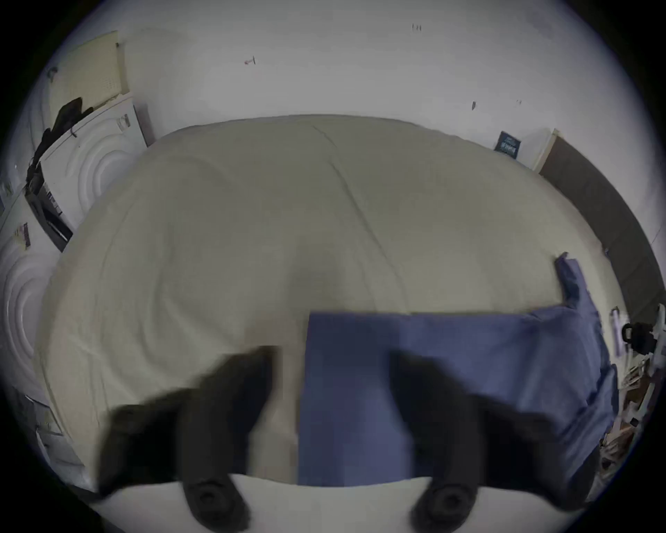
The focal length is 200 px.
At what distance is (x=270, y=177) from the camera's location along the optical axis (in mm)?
274

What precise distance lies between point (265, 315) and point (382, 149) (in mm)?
402

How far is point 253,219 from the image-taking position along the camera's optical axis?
0.713 feet

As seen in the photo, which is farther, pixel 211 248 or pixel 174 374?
pixel 211 248

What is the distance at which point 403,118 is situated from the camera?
0.649m

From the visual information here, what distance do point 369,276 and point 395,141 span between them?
0.429m

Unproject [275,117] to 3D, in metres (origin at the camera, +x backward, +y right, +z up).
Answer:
(-0.570, -0.213, 0.552)

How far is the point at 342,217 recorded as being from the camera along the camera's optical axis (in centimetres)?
22.5

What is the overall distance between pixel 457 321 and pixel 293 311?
0.492ft

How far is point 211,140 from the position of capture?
0.417 meters

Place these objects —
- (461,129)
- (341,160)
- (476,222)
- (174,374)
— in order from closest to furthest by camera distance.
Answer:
(174,374)
(476,222)
(341,160)
(461,129)

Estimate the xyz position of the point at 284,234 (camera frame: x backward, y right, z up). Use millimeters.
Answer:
(-205, -52, 36)

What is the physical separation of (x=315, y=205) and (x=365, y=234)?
74 mm

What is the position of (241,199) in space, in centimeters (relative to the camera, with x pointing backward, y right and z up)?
(-24.0, -12.5, 9.3)

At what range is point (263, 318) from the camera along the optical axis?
152 mm

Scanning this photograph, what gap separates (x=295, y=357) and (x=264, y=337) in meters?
0.030

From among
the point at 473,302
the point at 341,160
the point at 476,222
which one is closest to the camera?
the point at 473,302

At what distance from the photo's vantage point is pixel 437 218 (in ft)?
0.785

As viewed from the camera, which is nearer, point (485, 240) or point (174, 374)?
point (174, 374)

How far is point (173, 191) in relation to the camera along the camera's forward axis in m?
0.258

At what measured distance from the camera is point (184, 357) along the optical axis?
0.125 metres

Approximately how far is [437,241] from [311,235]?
0.148 meters

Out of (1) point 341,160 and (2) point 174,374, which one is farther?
(1) point 341,160
